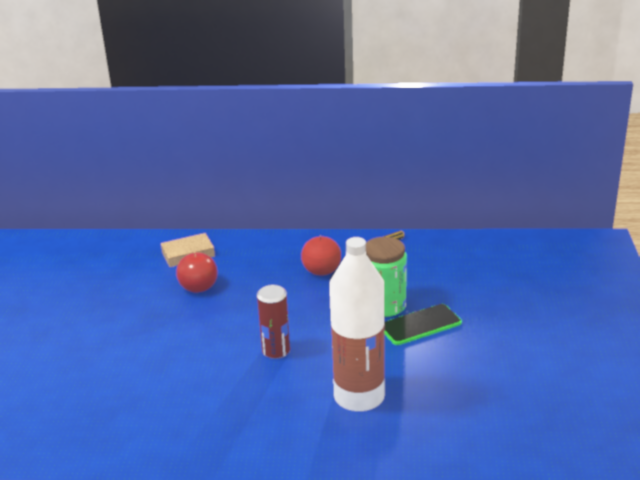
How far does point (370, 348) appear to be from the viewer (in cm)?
152.6

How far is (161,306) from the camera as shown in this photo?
1.881 meters

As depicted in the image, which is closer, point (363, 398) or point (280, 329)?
point (363, 398)

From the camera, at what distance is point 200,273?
73.77 inches

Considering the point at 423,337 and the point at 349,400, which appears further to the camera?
the point at 423,337

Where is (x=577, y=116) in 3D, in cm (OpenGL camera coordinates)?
(58.5, 28.0, -211.0)

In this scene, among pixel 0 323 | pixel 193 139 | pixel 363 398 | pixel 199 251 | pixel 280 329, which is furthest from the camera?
pixel 193 139

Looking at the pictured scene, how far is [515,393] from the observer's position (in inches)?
63.49

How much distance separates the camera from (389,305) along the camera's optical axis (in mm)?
1800

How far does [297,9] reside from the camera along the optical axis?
2.661 meters

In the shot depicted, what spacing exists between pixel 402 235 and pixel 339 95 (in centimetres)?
35.4

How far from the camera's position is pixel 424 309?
1823 millimetres

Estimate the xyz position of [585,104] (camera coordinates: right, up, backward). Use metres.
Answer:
(0.598, 0.305, -2.094)

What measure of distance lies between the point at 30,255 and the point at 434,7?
7.927ft

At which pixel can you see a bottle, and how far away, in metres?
(357, 330), 1.501 metres

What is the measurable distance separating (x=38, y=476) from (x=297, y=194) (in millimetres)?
998

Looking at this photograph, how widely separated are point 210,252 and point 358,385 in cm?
59.8

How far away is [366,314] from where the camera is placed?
148.8 centimetres

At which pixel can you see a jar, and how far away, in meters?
(390, 270), 1.759 meters
